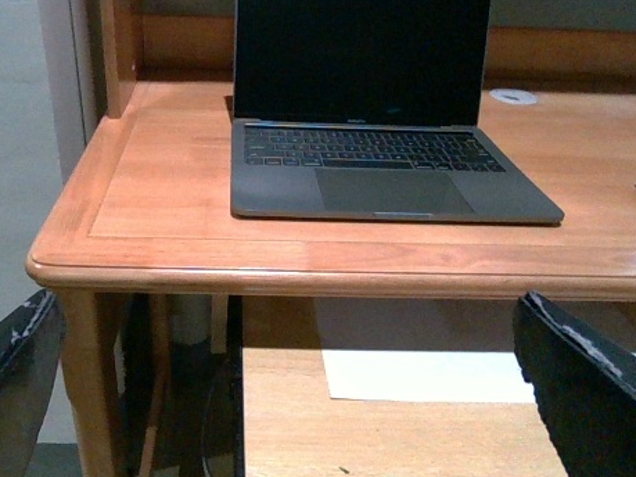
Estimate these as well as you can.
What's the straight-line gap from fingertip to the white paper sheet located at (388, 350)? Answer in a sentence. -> Measured from the fingertips, the white paper sheet is 34.5 cm away.
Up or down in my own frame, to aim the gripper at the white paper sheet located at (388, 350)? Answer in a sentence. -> In the gripper frame, the vertical direction toward the white paper sheet located at (388, 350) is down.
